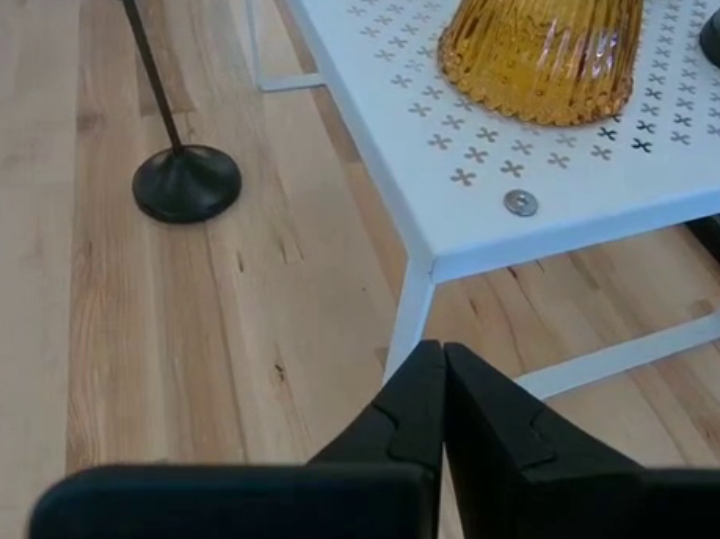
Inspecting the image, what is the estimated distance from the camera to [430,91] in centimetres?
16.6

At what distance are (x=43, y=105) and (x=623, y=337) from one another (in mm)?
431

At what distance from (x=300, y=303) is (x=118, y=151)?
181mm

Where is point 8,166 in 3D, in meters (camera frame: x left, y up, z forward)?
(0.230, 0.067, 0.353)

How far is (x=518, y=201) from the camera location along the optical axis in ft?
0.452

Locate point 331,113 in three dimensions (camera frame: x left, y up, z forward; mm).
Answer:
(21, 122, 407)

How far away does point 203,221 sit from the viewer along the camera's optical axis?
331mm

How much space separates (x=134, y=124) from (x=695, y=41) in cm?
35.4

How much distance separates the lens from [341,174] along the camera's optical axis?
36.5 cm

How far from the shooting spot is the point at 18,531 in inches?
8.71

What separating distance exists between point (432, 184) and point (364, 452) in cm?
9.2

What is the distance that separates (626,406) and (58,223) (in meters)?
0.348

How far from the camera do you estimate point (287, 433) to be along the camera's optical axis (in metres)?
0.251

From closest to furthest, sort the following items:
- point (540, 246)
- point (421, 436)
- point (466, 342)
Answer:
point (421, 436)
point (540, 246)
point (466, 342)

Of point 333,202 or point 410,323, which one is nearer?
point 410,323

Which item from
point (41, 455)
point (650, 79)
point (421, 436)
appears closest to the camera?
point (421, 436)

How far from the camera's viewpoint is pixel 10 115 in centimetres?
38.4

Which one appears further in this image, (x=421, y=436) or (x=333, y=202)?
(x=333, y=202)

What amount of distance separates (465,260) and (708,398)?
23.2cm

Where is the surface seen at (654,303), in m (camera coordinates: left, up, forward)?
(-0.185, -0.021, 0.309)

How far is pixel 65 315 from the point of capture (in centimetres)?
28.5

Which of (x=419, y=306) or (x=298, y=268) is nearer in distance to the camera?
(x=419, y=306)

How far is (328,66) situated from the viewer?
17.8 centimetres
